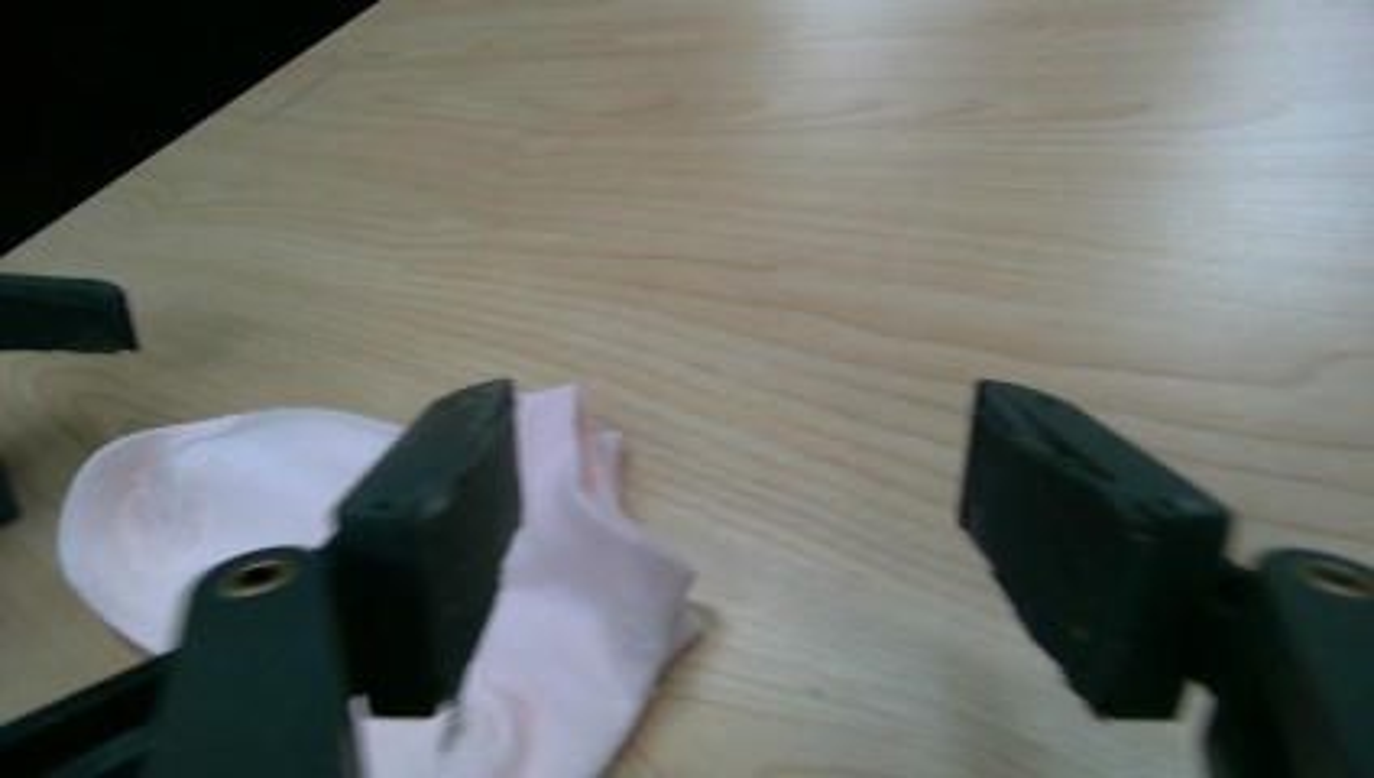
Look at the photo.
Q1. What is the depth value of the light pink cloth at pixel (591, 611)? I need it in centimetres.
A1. roughly 14.8 cm

